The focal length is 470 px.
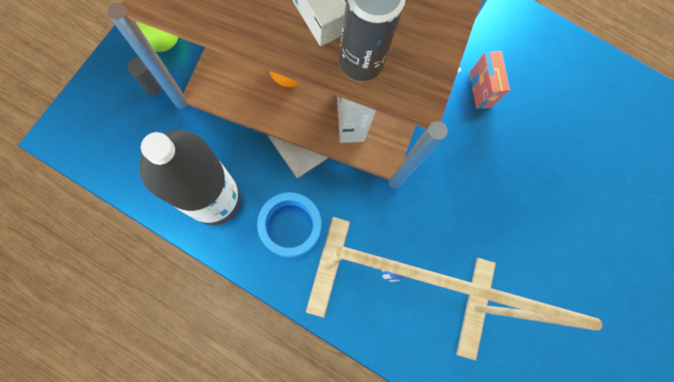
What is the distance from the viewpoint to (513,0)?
2.966ft

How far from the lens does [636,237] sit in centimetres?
82.6

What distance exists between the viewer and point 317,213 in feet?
2.476

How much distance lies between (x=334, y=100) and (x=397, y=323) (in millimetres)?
393

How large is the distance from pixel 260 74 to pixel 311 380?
1.108 metres

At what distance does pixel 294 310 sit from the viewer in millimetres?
770

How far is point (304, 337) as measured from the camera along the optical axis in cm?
159.2

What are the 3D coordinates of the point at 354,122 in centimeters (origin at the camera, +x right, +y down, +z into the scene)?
(2.6, -10.3, 72.2)

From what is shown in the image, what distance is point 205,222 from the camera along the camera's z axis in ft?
2.474

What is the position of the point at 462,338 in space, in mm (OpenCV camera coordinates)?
(202, 238, 766)

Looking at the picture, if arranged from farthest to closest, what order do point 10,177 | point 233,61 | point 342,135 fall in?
point 10,177
point 233,61
point 342,135

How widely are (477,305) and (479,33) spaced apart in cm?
49.5

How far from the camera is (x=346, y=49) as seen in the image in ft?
1.623

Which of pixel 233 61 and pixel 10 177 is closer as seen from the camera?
pixel 233 61

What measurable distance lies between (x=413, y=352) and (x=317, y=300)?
17.7cm

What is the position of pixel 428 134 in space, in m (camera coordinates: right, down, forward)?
(0.105, -0.065, 0.549)

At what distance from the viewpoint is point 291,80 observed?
31.11 inches

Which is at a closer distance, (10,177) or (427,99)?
(427,99)

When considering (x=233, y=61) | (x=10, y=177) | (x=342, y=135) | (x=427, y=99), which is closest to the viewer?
(x=427, y=99)

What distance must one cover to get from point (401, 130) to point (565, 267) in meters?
0.365

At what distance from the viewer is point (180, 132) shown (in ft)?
1.857

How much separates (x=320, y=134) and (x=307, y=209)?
13.9 centimetres

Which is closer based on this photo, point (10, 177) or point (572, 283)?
point (572, 283)
